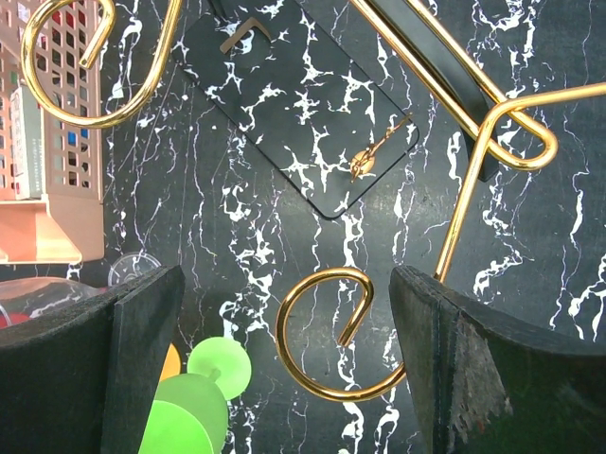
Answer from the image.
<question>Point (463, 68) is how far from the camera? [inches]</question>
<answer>That's 5.6 inches.</answer>
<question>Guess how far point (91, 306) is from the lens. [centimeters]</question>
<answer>Around 9.5 centimeters.</answer>
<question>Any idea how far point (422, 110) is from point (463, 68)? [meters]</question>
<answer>Best guess: 0.289 meters.</answer>
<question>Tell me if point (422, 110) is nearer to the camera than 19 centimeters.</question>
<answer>No</answer>
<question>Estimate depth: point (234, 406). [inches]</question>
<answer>The camera is 16.9 inches from point (234, 406).</answer>
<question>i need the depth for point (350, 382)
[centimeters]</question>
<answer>42.2 centimeters, roughly.</answer>
